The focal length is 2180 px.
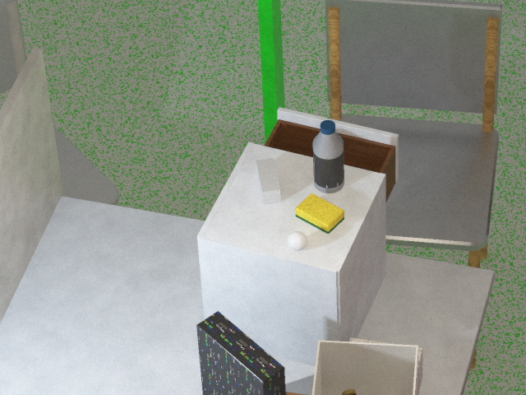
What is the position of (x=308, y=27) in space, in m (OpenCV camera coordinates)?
(0.134, -0.500, 6.412)

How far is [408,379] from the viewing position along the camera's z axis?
4399 mm

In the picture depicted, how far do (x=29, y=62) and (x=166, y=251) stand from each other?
52.7 centimetres

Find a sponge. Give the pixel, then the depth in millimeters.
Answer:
[320, 213], 4374 millimeters

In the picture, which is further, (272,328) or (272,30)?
(272,30)

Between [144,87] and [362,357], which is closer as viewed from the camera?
[362,357]

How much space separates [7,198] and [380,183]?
0.78 metres

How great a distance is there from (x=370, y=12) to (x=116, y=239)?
881mm

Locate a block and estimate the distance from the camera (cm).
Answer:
[268,181], 442.8 cm

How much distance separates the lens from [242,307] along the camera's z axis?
4.48 meters

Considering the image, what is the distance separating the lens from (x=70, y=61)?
634.7 centimetres

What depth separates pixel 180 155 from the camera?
6.05 m

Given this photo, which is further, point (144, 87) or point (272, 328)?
point (144, 87)

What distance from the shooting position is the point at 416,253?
5748 millimetres

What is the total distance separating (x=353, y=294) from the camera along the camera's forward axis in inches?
175.42

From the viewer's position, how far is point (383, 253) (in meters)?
4.63

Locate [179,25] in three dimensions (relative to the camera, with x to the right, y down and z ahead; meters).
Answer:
(-0.247, -0.507, 6.440)

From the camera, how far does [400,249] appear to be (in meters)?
5.76

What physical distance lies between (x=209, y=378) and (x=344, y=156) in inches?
24.91
